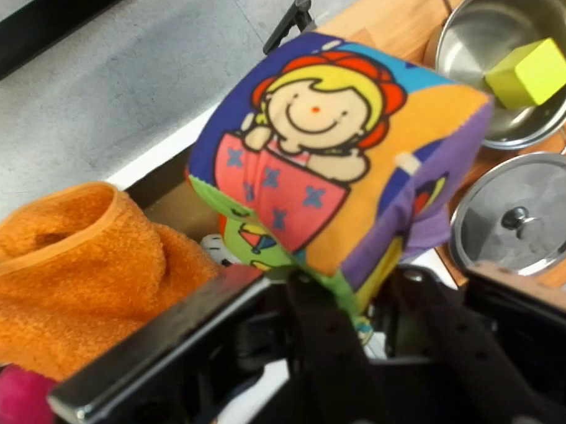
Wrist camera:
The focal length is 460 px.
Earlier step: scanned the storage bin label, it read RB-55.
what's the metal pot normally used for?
cooking food
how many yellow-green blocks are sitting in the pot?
one
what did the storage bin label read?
The storage bin label read RB-55.
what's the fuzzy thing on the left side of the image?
an orange towel
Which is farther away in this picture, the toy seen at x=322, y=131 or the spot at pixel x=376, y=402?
The toy seen at x=322, y=131
